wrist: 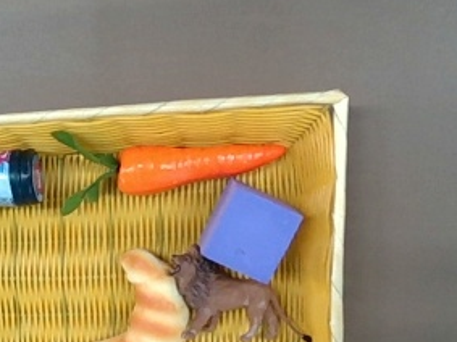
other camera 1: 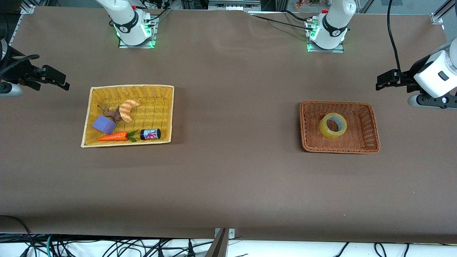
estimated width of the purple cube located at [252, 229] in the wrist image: 6.8 centimetres
